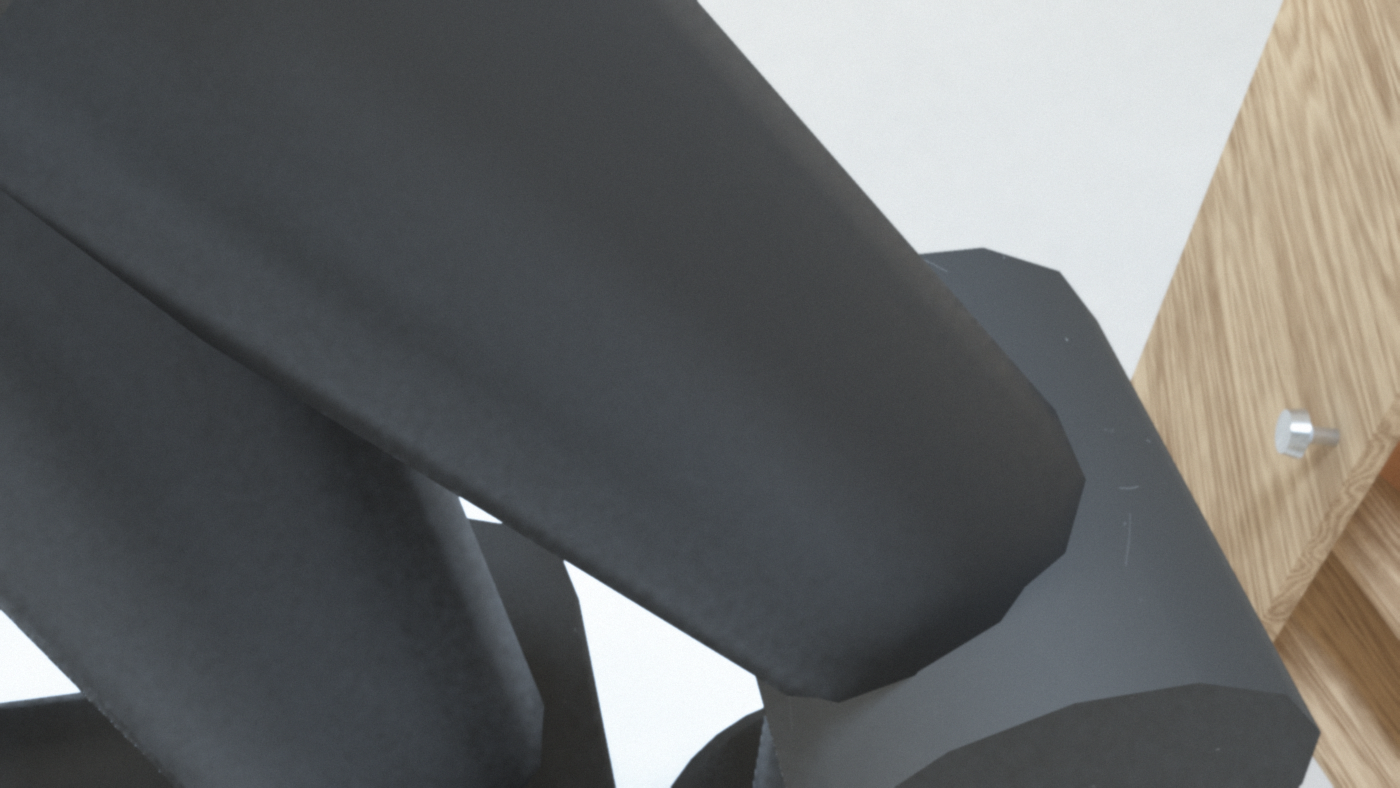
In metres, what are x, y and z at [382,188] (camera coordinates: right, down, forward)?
(-0.023, -0.015, 0.107)

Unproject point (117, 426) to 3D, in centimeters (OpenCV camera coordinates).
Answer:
(-4.9, 0.3, 12.6)

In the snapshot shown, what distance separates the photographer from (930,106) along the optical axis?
1.656 metres

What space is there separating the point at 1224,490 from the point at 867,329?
2.938 feet

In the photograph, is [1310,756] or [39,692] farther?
[39,692]

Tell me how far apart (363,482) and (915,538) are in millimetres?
58

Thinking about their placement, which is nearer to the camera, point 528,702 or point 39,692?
point 528,702

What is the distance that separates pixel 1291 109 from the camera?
93.7 cm

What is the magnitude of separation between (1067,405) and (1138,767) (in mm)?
46

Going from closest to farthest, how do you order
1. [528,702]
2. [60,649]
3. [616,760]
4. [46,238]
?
[46,238]
[60,649]
[528,702]
[616,760]

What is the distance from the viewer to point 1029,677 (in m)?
0.169

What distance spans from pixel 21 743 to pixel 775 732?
0.116 meters

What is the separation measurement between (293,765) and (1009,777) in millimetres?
85

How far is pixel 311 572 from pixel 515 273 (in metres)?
0.055

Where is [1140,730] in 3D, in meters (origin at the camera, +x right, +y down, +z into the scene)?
(0.051, 0.039, 0.174)

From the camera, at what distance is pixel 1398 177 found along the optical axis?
0.764m

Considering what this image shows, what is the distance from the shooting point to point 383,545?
16.4cm

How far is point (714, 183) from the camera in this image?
12.6 cm

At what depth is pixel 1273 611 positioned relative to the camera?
0.875 meters

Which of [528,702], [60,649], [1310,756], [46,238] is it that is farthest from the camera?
[528,702]

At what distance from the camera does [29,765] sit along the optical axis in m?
0.223

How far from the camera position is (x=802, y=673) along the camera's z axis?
174 millimetres

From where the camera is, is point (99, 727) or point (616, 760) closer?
point (99, 727)
